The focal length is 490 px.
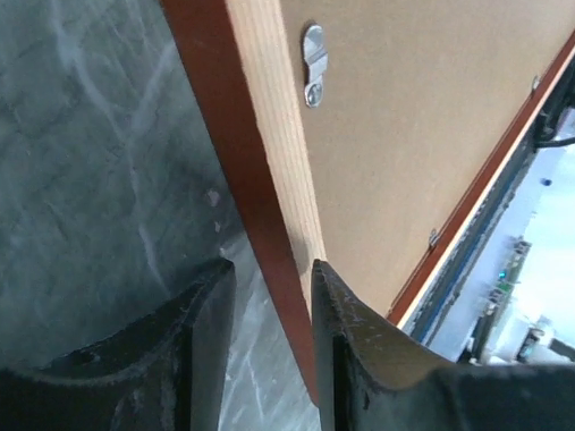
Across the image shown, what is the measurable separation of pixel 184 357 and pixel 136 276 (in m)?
0.045

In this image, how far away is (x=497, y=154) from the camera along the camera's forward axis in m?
0.373

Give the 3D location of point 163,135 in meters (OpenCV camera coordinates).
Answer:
(-0.028, -0.018, 0.110)

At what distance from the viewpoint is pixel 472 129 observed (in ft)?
0.961

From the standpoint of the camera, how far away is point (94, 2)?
0.084 meters

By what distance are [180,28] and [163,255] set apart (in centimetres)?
5.7

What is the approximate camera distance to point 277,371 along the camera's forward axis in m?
0.221

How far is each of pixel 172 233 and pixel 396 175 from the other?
0.400 ft

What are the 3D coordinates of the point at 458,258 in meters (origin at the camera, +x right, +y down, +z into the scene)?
(0.171, 0.042, 0.487)

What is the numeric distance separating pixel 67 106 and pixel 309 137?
0.246 feet

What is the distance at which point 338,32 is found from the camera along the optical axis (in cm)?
13.8

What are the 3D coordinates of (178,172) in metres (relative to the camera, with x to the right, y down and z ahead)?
(-0.026, -0.010, 0.118)

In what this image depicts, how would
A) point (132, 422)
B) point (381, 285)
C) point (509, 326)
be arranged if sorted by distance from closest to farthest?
point (132, 422) → point (381, 285) → point (509, 326)

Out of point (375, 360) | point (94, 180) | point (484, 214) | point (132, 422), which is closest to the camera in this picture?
point (132, 422)

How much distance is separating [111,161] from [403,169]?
150mm

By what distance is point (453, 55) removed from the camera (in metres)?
0.218

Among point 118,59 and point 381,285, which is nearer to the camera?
point 118,59

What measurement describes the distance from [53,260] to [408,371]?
0.073 metres

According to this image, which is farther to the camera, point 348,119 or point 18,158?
point 348,119

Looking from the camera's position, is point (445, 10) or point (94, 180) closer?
point (94, 180)

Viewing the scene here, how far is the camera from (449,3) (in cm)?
19.6

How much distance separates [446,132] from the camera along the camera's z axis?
252 mm

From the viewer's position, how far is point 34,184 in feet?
0.293
